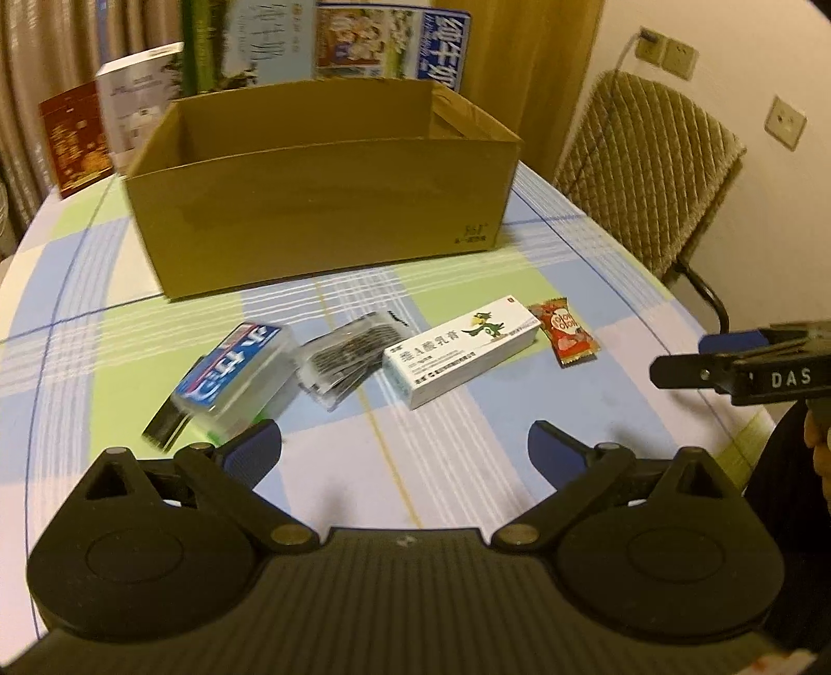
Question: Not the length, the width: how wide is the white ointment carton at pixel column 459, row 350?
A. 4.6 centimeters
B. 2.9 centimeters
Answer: A

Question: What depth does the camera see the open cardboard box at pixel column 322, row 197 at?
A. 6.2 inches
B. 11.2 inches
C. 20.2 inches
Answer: B

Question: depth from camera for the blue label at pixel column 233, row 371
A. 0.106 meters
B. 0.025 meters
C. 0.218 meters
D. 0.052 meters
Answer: C

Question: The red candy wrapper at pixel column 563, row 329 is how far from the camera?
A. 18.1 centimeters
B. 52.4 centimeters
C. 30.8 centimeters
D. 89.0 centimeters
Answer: C

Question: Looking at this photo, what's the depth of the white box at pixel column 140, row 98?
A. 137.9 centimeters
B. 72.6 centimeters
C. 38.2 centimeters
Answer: C

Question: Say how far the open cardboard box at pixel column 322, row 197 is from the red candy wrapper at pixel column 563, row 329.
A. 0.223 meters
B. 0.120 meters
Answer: A

